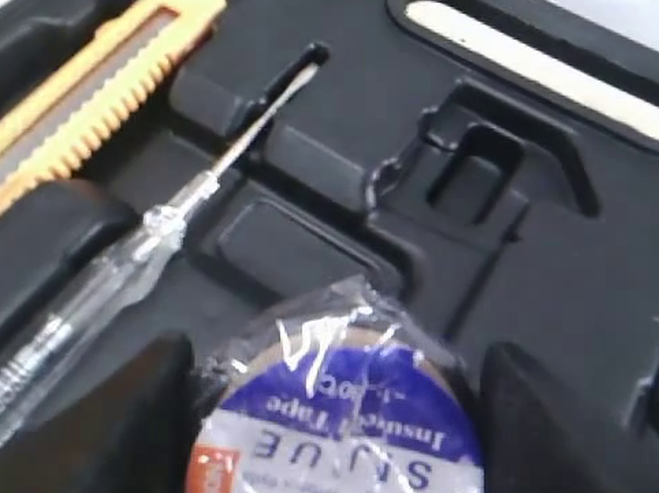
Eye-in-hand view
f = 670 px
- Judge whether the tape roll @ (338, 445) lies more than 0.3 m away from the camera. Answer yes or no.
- no
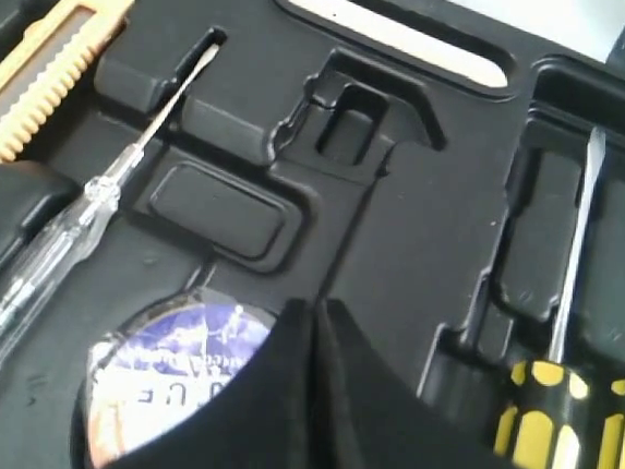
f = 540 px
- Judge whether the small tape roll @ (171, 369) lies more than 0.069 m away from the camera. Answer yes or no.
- yes
